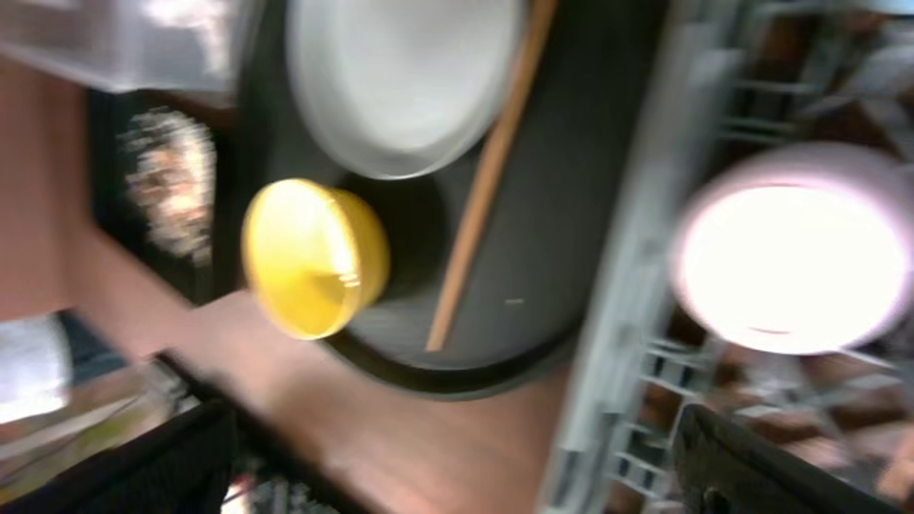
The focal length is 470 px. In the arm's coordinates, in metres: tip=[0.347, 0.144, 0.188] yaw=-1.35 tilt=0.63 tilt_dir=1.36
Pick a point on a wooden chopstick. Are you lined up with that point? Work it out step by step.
Wooden chopstick: at (500, 140)
Going straight down, the gripper lands at: (594, 311)
Offset right in the image ≈ -0.090 m
Offset up in the image ≈ 0.069 m
Image right, in the arm's axes = (cos(yaw), sin(yaw)) = (cos(-1.35), sin(-1.35)) = (0.219, -0.976)
Image up, in the arm's axes = (-sin(yaw), cos(yaw)) = (0.976, 0.219)
Move = offset right × image right + offset up × image up = -0.090 × (0.219, -0.976) + 0.069 × (0.976, 0.219) = (0.048, 0.103) m
Goal = tip + move = (0.347, 0.144) + (0.048, 0.103) = (0.395, 0.247) m
Length of the move = √(0.048² + 0.103²) = 0.114 m
Lined up (within 0.02 m)? 0.114 ≥ 0.02, so no
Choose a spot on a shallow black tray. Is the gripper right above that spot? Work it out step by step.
Shallow black tray: at (531, 276)
Going straight down, the gripper lands at: (594, 311)
Offset right in the image ≈ -0.069 m
Offset up in the image ≈ -0.014 m, after correcting for the viewing angle (in raw pixels, the point is above the landing spot)
Image right, in the arm's axes = (cos(yaw), sin(yaw)) = (cos(-1.35), sin(-1.35)) = (0.219, -0.976)
Image up, in the arm's axes = (-sin(yaw), cos(yaw)) = (0.976, 0.219)
Move = offset right × image right + offset up × image up = -0.069 × (0.219, -0.976) + (-0.014) × (0.976, 0.219) = (-0.029, 0.064) m
Goal = tip + move = (0.347, 0.144) + (-0.029, 0.064) = (0.318, 0.208) m
Length of the move = √((-0.029)² + 0.064²) = 0.070 m
Lined up (within 0.02 m)? 0.070 ≥ 0.02, so no
